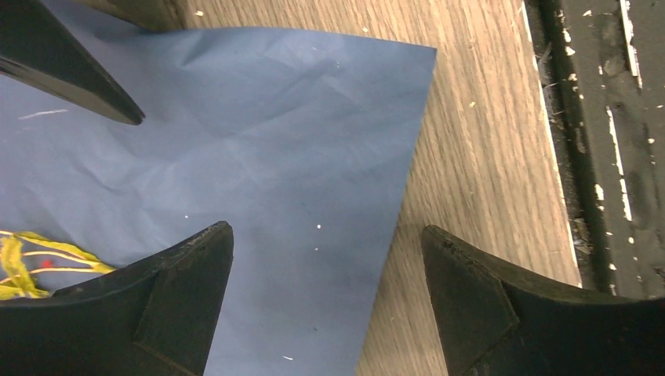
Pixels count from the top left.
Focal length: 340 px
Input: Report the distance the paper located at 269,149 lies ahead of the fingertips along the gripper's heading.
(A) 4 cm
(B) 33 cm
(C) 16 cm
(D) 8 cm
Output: (A) 4 cm
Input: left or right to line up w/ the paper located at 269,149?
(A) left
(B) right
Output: (A) left
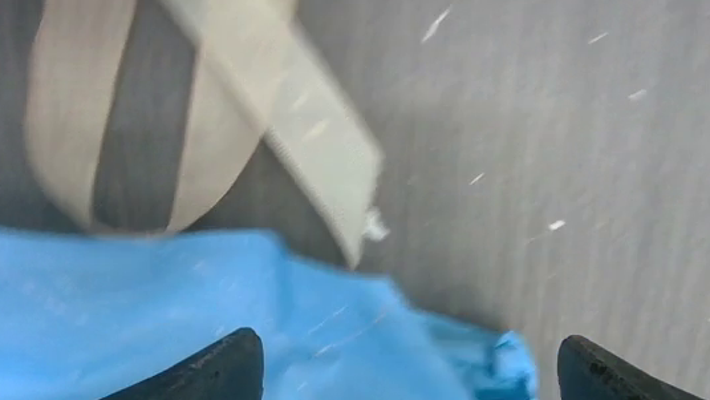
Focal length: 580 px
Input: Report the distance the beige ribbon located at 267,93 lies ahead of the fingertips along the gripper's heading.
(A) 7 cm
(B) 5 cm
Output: (A) 7 cm
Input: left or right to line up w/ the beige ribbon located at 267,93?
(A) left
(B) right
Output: (A) left
